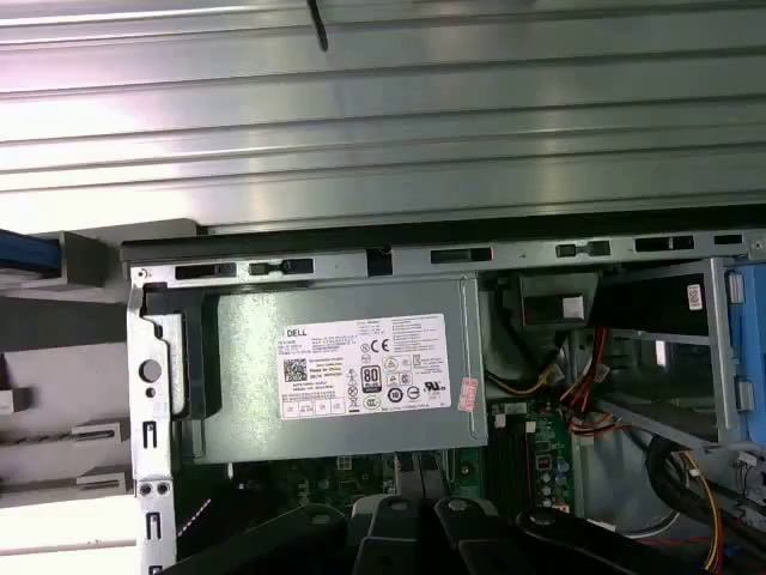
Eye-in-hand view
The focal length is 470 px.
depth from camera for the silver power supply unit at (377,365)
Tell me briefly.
About 21.5 cm from the camera.
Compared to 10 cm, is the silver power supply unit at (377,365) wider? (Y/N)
N
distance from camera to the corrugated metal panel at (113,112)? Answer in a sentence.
That's 38.0 cm.
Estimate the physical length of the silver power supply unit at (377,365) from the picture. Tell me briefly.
Around 11.9 cm long.
